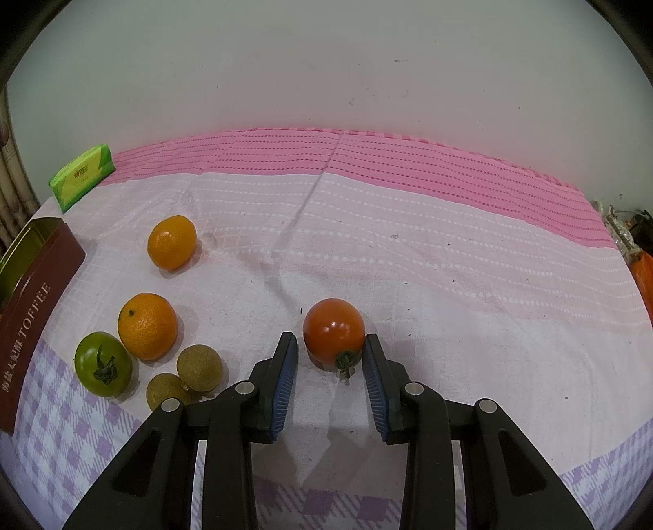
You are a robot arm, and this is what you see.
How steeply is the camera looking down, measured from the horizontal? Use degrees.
about 48°
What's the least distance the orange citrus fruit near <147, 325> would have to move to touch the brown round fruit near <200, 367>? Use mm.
about 19 millimeters
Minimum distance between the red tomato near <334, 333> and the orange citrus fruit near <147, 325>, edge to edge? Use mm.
about 73 millimeters
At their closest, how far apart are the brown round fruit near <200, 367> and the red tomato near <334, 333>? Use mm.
about 41 millimeters
